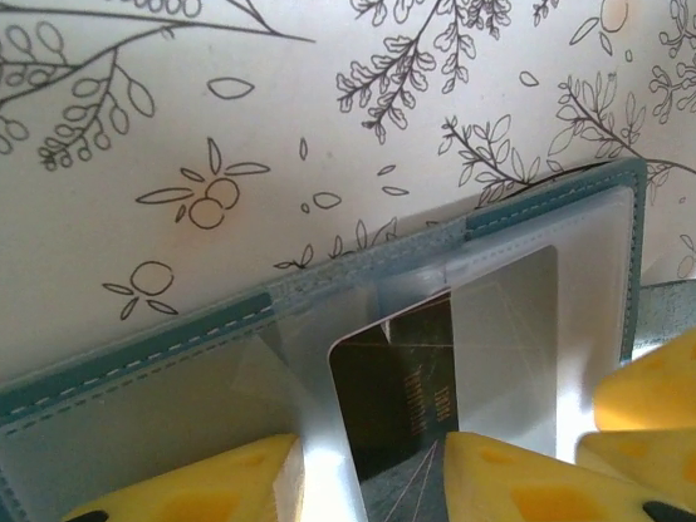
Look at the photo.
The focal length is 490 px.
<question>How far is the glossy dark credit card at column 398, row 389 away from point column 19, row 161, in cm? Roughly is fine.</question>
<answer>8 centimetres</answer>
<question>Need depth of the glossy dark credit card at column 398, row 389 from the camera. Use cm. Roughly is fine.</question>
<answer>10 centimetres</answer>
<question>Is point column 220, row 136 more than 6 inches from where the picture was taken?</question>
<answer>no</answer>
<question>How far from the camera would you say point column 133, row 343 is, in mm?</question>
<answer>75 millimetres</answer>
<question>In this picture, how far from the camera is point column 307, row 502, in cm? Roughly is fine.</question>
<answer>10 centimetres</answer>
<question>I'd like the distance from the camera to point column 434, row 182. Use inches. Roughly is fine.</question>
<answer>4 inches</answer>
